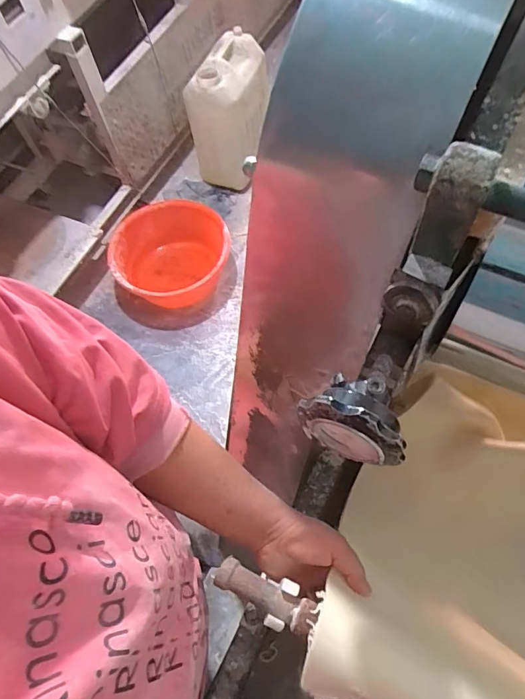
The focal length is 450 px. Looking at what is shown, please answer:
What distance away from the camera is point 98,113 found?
1644 mm

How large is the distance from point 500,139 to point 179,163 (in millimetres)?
1956

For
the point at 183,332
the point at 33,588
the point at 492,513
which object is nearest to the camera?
the point at 33,588

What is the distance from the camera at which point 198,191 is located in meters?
2.082

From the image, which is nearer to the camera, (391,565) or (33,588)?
(33,588)

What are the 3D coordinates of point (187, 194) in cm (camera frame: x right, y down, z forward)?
(-32.8, -66.9, 212.6)

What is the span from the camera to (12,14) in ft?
4.144

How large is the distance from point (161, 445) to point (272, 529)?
0.133 m

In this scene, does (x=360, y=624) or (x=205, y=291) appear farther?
(x=205, y=291)

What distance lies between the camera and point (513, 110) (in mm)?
312

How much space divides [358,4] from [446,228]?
15.8 centimetres

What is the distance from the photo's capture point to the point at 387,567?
0.534m

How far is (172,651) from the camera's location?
0.307 metres

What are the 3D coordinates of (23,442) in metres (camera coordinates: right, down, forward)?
(-0.124, 0.050, 0.234)

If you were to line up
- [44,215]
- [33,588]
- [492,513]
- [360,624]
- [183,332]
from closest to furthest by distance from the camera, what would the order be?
1. [33,588]
2. [360,624]
3. [492,513]
4. [183,332]
5. [44,215]

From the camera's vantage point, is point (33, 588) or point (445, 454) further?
point (445, 454)

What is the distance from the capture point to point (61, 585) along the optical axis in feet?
0.705

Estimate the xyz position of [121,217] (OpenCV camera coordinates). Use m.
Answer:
(-0.541, -0.495, 1.847)

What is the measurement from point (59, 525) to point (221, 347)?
1455 mm

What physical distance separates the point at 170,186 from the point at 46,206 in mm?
535

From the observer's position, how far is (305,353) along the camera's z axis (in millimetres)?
399

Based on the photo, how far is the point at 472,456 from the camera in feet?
1.703

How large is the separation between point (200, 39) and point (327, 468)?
6.220ft
